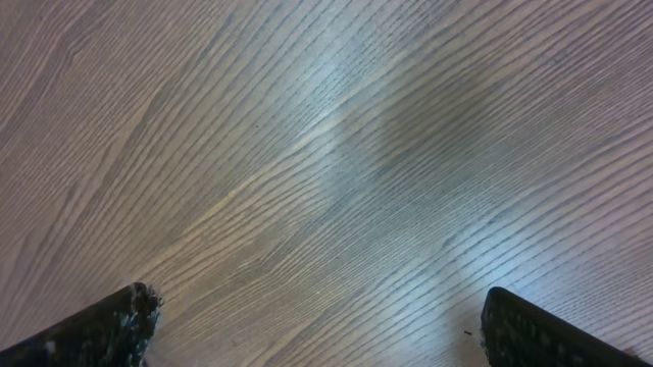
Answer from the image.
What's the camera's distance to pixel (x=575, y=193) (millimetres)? 284 mm, roughly.
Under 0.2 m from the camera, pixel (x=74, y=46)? Nope.
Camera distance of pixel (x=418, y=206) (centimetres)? Roughly 31.0 cm.
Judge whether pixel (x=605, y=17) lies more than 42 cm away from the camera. Nope.
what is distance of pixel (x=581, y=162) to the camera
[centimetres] I'd estimate 27.7 cm.
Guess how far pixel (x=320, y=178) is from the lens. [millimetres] Estimated at 319 mm.
